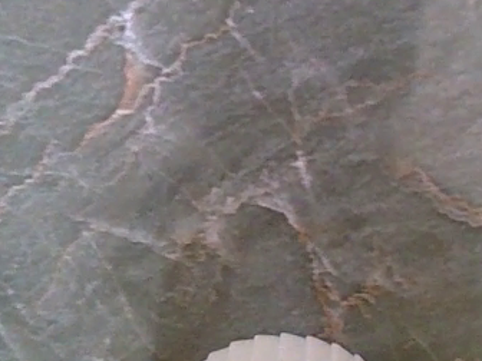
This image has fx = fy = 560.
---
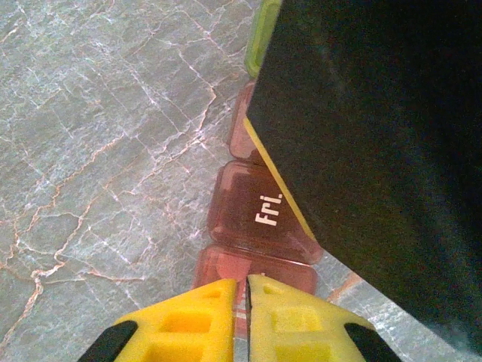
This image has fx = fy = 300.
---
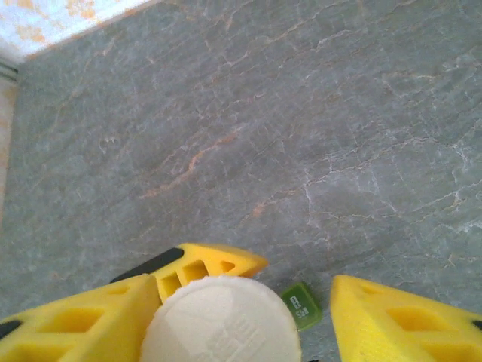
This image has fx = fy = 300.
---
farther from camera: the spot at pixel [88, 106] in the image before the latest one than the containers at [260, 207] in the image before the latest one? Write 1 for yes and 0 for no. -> 1
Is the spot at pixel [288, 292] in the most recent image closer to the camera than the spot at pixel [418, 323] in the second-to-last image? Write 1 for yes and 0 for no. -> 0
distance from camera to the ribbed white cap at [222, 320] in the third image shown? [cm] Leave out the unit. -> 8.0
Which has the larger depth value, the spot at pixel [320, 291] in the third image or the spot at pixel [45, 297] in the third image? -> spot at pixel [45, 297] in the third image
